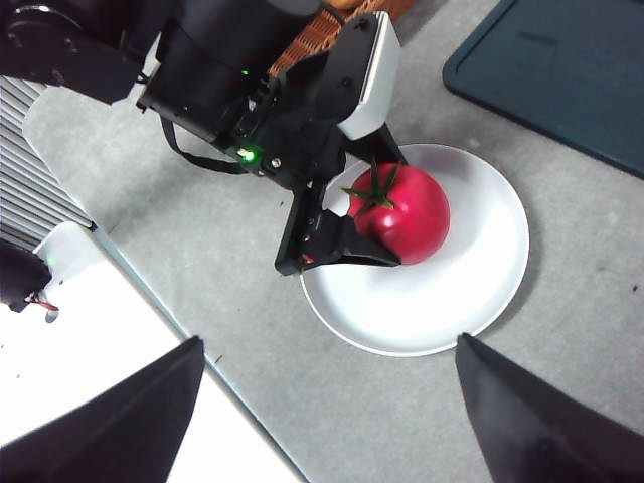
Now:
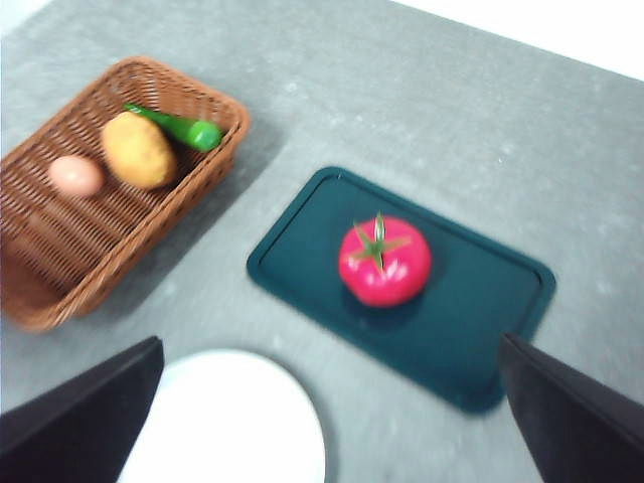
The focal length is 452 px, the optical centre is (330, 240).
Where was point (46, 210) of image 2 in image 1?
hidden
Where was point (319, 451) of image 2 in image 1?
[521, 232]
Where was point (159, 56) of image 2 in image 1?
out of view
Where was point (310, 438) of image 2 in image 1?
[510, 223]
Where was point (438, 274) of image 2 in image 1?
out of view
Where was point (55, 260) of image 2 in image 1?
hidden
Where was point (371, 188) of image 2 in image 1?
out of view
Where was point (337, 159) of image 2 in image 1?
out of view
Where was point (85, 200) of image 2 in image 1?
hidden
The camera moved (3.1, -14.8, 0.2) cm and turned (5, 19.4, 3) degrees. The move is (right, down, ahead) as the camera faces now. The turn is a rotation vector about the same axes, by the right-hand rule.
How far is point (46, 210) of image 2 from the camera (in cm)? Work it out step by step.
Same point in image 1: hidden, so can't triangulate
Depth ≈ 49.6 cm
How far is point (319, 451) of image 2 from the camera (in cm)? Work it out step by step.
Same point in image 1: (521, 232)
Lens distortion: small
Corrected for the turn = (521, 232) rotated by (-5, -19.4, -3) degrees = (358, 266)
Shift in y = 266 - 451 = -185 px
Pixels from centre = 266 - 240 = 26 px
Depth = (focal length * move down - pixels from centre * move ahead) / shift = (452 * (-14.8) - 26 * 0.2) / (-185) = (-6689.6 - 5.2) / (-185) = -6694.8 / (-185) = 36.2 cm
